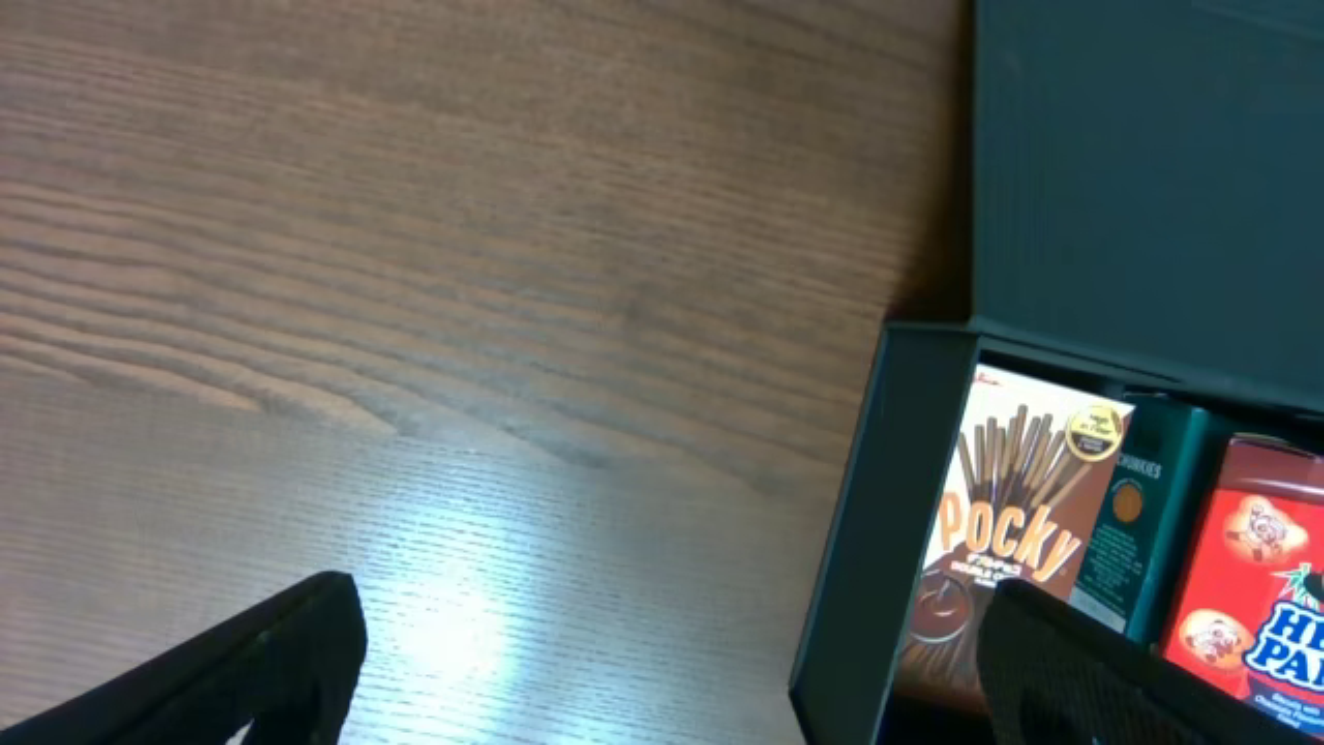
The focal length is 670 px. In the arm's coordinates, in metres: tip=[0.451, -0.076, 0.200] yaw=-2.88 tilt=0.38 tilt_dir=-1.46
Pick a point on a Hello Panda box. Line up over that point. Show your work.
Hello Panda box: at (1244, 640)
Where the gripper would land: (636, 413)
Gap right in the picture ≈ 0.212 m
Gap up in the picture ≈ -0.068 m
Picture right, in the arm's axes = (cos(yaw), sin(yaw)) = (cos(-2.88), sin(-2.88)) = (-0.966, -0.259)
Picture up, in the arm's axes = (-sin(yaw), cos(yaw)) = (0.259, -0.966)
Move = gap right * picture right + gap up * picture up = 0.212 * (-0.966, -0.259) + (-0.068) * (0.259, -0.966) = (-0.222, 0.011) m
Target = tip + move = (0.451, -0.076) + (-0.222, 0.011) = (0.229, -0.065) m
Distance to move = sqrt((-0.222)^2 + 0.011^2) = 0.222 m
Lined up before the move (within 0.02 m)? 0.222 >= 0.02, so no
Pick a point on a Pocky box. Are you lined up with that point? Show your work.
Pocky box: at (1041, 427)
Where the gripper would land: (636, 413)
Gap right in the picture ≈ 0.170 m
Gap up in the picture ≈ -0.001 m
Picture right, in the arm's axes = (cos(yaw), sin(yaw)) = (cos(-2.88), sin(-2.88)) = (-0.966, -0.259)
Picture up, in the arm's axes = (-sin(yaw), cos(yaw)) = (0.259, -0.966)
Move = gap right * picture right + gap up * picture up = 0.170 * (-0.966, -0.259) + (-0.001) * (0.259, -0.966) = (-0.164, -0.043) m
Target = tip + move = (0.451, -0.076) + (-0.164, -0.043) = (0.287, -0.119) m
Distance to move = sqrt((-0.164)^2 + (-0.043)^2) = 0.170 m
Lined up (within 0.02 m)? 0.170 >= 0.02, so no
